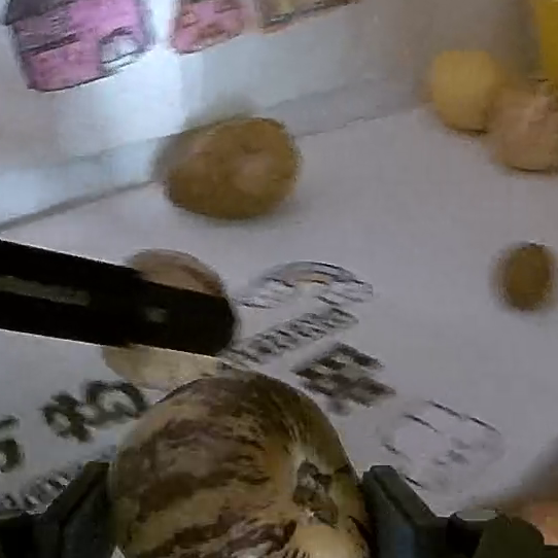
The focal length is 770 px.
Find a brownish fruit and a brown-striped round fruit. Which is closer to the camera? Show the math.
Brownish fruit: pixel (229, 171), depth ≈ 39.2 cm
Brown-striped round fruit: pixel (240, 515), depth ≈ 11.3 cm
Depths: 11.3 < 39.2
Answer: brown-striped round fruit
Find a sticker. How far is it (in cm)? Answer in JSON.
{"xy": [74, 13], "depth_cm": 38.4}
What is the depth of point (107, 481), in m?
0.127
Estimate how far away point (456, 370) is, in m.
0.300
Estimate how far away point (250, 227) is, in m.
0.410
